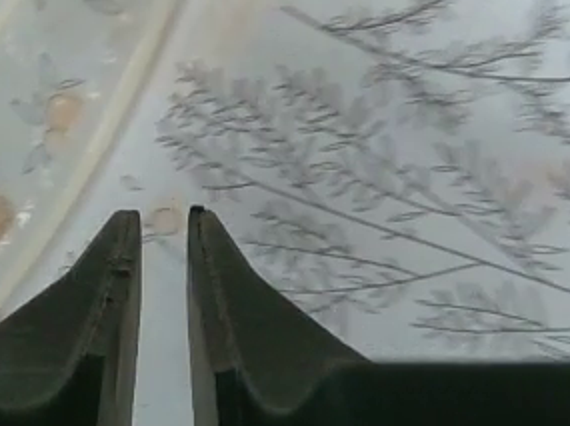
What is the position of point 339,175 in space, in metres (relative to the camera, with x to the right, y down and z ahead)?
(0.014, -0.010, 0.211)

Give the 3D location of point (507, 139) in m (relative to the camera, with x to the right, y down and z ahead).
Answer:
(0.054, -0.019, 0.202)

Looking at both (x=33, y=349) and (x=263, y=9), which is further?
(x=263, y=9)

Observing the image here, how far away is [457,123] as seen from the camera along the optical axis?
0.20m

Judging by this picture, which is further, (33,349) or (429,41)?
(429,41)

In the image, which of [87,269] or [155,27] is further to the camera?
[155,27]

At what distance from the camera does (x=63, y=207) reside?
229 millimetres

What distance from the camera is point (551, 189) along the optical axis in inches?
7.98

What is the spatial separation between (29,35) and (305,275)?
0.10 meters

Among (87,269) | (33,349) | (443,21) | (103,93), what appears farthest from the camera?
(103,93)

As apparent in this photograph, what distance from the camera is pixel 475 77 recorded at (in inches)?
7.84

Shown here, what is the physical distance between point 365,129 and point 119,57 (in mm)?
70

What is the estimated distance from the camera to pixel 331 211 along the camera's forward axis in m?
0.21

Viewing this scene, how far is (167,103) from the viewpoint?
215mm

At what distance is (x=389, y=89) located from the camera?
203 mm

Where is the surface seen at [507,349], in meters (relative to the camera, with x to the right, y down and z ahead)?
(0.056, 0.034, 0.215)

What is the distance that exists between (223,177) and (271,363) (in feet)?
0.46

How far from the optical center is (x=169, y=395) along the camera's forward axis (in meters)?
0.24

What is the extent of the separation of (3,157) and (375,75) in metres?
0.11

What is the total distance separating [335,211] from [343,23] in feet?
0.16

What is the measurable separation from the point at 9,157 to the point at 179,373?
0.08m

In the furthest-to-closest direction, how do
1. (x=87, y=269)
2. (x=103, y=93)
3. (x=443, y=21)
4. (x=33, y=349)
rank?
(x=103, y=93), (x=443, y=21), (x=87, y=269), (x=33, y=349)

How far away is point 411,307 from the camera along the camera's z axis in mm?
217
